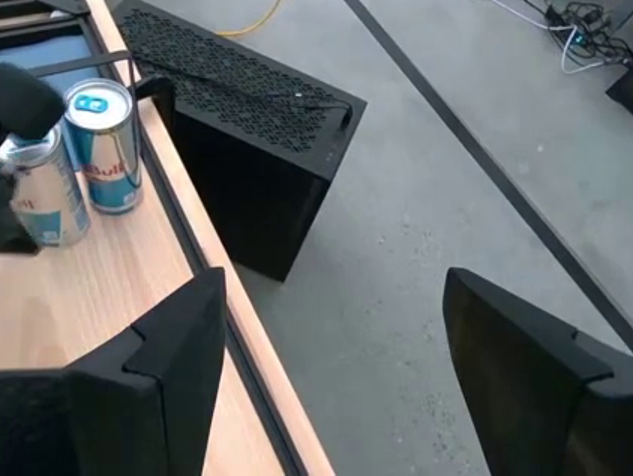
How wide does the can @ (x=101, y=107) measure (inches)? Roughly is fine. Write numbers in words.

Two inches

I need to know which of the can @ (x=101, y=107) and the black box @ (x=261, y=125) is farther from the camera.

The black box

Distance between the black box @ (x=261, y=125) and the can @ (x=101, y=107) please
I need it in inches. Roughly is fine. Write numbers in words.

Twenty-four inches

